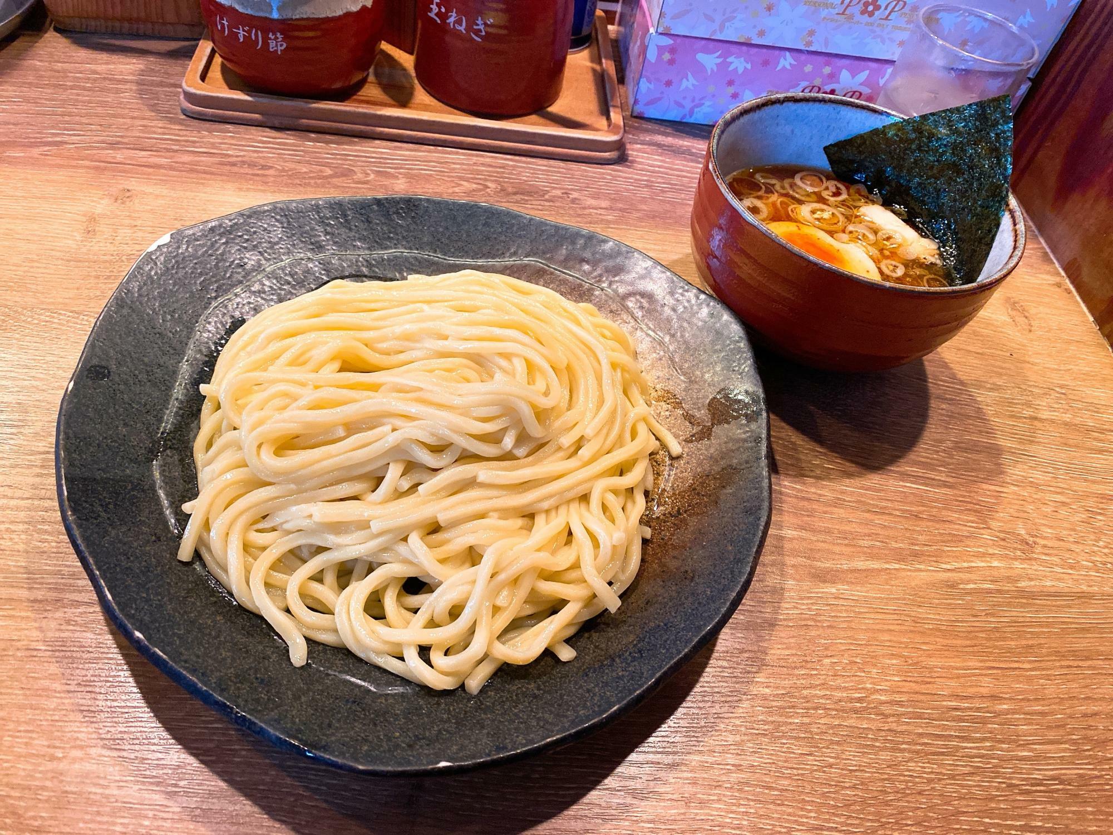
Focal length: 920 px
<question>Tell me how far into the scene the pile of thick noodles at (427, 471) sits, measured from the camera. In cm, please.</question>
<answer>33.2 cm</answer>
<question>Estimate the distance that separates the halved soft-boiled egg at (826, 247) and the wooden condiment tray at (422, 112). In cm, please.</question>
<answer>24.7 cm</answer>
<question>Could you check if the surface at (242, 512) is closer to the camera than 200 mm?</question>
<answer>no</answer>
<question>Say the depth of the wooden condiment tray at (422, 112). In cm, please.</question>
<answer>51.7 cm</answer>
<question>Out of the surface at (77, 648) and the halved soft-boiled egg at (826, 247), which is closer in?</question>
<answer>the surface at (77, 648)</answer>
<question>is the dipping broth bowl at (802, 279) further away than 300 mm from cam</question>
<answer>yes</answer>
